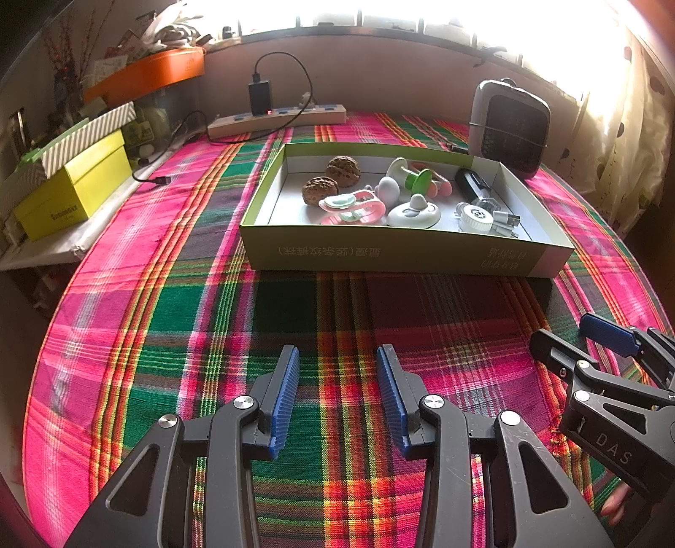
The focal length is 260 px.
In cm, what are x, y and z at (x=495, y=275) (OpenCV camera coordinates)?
(11.3, -0.8, 16.2)

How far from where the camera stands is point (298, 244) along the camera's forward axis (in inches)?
5.66

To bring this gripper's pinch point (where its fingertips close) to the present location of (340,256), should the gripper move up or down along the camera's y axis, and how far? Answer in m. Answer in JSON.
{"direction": "up", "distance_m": 0.052}

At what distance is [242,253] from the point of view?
6.95 inches

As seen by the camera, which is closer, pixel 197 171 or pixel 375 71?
pixel 197 171

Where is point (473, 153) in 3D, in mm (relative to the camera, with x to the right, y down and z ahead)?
(187, -182, 285)

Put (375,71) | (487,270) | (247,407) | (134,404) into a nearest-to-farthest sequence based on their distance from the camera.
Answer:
(247,407), (134,404), (487,270), (375,71)

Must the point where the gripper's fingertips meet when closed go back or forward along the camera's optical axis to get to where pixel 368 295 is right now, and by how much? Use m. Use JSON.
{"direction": "forward", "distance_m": 0.022}

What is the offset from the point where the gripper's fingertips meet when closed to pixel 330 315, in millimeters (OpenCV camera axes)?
(-4, -19, 14)

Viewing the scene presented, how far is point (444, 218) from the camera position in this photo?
203mm

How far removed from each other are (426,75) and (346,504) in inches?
27.33

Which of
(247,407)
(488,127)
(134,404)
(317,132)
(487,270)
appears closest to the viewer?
(247,407)

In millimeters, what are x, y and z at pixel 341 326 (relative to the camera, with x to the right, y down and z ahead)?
(2, 21, 140)

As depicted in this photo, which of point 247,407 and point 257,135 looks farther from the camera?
point 257,135

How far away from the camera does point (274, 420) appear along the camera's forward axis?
2.77 inches

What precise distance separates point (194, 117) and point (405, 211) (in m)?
0.579

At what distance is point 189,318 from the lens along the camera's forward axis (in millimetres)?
141

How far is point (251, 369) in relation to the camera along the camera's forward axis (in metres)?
0.123

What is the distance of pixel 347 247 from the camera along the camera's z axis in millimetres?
145

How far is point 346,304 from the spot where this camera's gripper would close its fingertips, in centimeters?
3.1

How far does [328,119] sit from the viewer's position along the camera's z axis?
0.389 m

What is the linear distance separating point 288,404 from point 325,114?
17.74 inches

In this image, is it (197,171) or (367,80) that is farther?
(367,80)

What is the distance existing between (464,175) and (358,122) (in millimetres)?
276

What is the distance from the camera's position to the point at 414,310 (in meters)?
0.146

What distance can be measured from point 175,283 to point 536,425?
0.246 m

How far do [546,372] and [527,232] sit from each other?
0.473 ft
